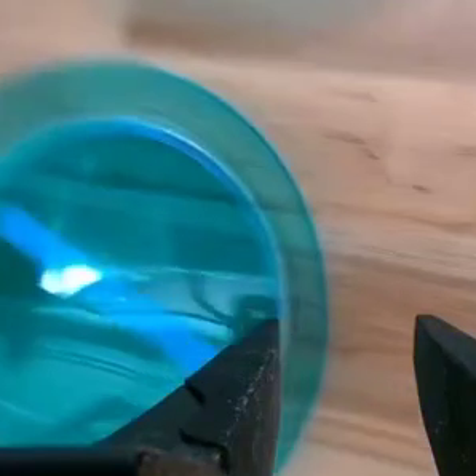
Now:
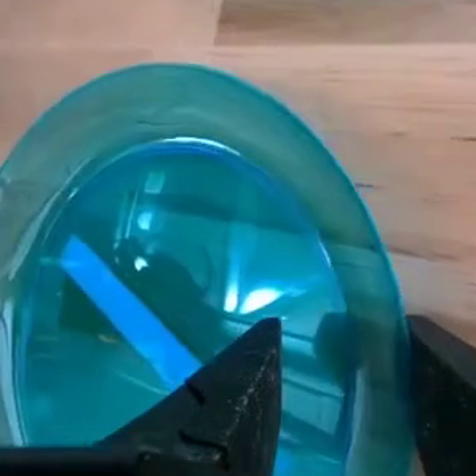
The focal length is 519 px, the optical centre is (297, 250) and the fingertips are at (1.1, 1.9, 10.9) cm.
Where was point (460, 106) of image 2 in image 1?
[317, 112]
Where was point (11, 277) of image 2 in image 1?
out of view
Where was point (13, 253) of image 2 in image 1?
out of view
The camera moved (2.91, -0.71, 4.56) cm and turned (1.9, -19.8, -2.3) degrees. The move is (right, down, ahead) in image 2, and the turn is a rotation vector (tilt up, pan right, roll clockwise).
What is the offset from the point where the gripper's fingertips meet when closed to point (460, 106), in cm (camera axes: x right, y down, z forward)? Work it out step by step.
Match in image 1: (317, 112)
Lens distortion: small
With the camera's turn undone = (317, 112) rotated by (-1.9, 19.8, 2.3) degrees = (512, 125)
Parallax in x = 512 − 460 = 52 px
Pixels from centre = 512 − 297 = 215 px
Depth = (focal length × move right − pixels from centre × move ahead) ÷ parallax = (519 × 2.91 − 215 × 4.56) ÷ 52 = (1510.29 − 980.4) ÷ 52 = 529.89 ÷ 52 = 10.2 cm
Right of the camera = (x − centre x) × depth ÷ focal length = (460 − 297) × 10.2 ÷ 519 = 3.2 cm
Down from the camera = (y − centre y) × depth ÷ focal length = (106 − 250) × 10.2 ÷ 519 = -2.8 cm
Offset = (right, down, depth) − fingertips = (3.2, -2.8, 10.2) − (1.1, 1.9, 10.9) = (2.1, -4.7, -0.7) cm
Between the fingers? no
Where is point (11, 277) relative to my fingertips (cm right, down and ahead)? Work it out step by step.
Match in image 1: out of view, so can't triangulate
Estimated depth ≈ 16.0 cm
Right of the camera = (x − centre x) × depth ÷ focal length = (11 − 297) × 16.0 ÷ 519 = -8.8 cm
Down from the camera = (y − centre y) × depth ÷ focal length = (277 − 250) × 16.0 ÷ 519 = 0.8 cm
Offset = (right, down, depth) − fingertips = (-8.8, 0.8, 16.0) − (1.1, 1.9, 10.9) = (-9.9, -1.1, 5.1) cm
Between the fingers? no
